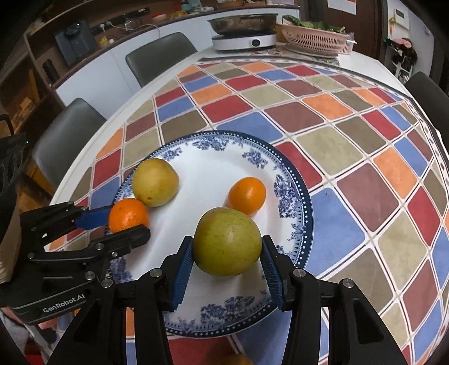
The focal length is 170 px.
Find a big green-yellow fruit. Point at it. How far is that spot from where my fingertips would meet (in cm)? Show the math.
Where the fingertips would meet: pixel (228, 241), depth ≈ 12.9 cm
Big green-yellow fruit: pixel (226, 240), depth ≈ 9.8 cm
Ahead = object depth - fingertip depth = 9.8 - 12.9 = -3.1 cm
Right of the fingertips ≈ -0.1 cm
Down from the fingertips ≈ -0.9 cm
Distance = sqrt(ahead^2 + right^2 + down^2) = sqrt((-3.1)^2 + (-0.1)^2 + (-0.9)^2) = 3.2 cm
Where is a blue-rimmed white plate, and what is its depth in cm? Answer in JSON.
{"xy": [209, 161], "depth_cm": 19.2}
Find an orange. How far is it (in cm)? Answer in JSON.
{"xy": [128, 213], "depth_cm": 13.3}
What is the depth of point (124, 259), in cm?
14.6
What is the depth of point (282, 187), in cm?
15.2
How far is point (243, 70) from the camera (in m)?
0.341
